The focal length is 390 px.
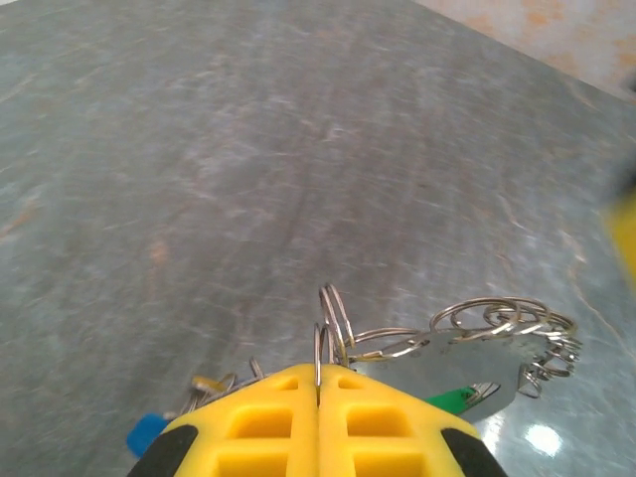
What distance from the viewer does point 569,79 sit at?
0.544m

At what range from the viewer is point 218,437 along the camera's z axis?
6.1 centimetres

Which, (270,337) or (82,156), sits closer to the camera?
(270,337)

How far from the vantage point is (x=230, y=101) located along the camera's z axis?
15.29 inches

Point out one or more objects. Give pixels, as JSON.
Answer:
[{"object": "green key", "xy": [452, 399]}, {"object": "blue key", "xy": [146, 434]}, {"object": "keyring", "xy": [496, 330]}]

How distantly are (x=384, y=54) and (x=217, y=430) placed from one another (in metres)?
0.516

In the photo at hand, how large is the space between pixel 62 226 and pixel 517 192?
401 mm

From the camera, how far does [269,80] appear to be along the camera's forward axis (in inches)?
16.49

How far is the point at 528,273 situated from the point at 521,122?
0.221 metres

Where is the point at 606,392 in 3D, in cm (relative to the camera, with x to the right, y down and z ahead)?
(21.2, 11.0, 28.0)

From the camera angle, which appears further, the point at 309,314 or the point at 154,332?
the point at 309,314

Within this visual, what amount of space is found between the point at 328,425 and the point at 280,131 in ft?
1.119

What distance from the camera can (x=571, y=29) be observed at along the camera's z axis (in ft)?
1.879

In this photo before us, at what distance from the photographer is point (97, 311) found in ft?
0.820

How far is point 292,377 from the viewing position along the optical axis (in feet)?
0.274

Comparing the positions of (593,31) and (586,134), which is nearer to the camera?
(586,134)

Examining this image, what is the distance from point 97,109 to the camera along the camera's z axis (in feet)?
1.152

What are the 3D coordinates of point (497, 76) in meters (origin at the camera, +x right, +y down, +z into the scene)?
(0.243, -0.216, 0.512)
